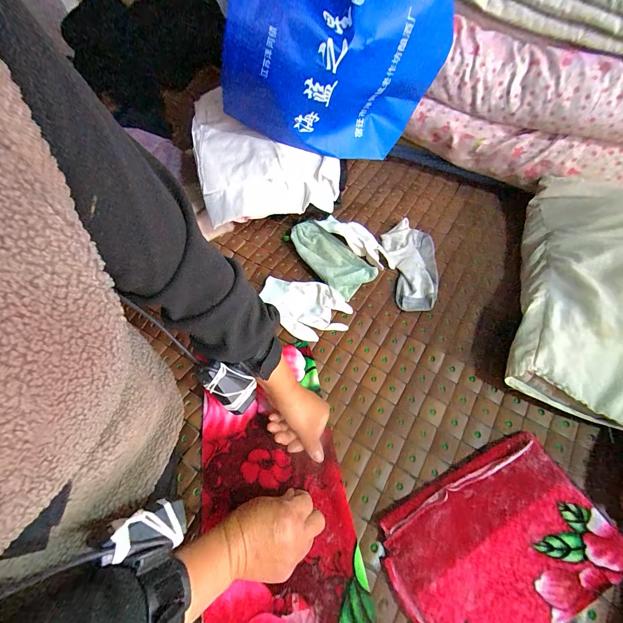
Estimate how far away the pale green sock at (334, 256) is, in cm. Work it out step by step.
Opposite edges: (293, 227), (363, 285)
Physical span ~ 17.5 cm
Span in pixels = sqrt((363 - 293)**2 + (285 - 227)**2) = 91 px
Focal length ~ 300 px
Depth = focal length * physical span / span in pixels = 300 * 17.5 / 91 = 57.7 cm
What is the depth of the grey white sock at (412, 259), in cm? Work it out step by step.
Opposite edges: (402, 219), (427, 311)
Physical span ~ 18.0 cm
Span in pixels = sqrt((427 - 402)**2 + (311 - 219)**2) = 95 px
Depth = focal length * physical span / span in pixels = 300 * 18.0 / 95 = 56.8 cm
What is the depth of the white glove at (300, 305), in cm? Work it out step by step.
Opposite edges: (261, 298), (352, 308)
Physical span ~ 15.7 cm
Span in pixels = sqrt((352 - 261)**2 + (308 - 298)**2) = 92 px
Depth = focal length * physical span / span in pixels = 300 * 15.7 / 92 = 51.2 cm
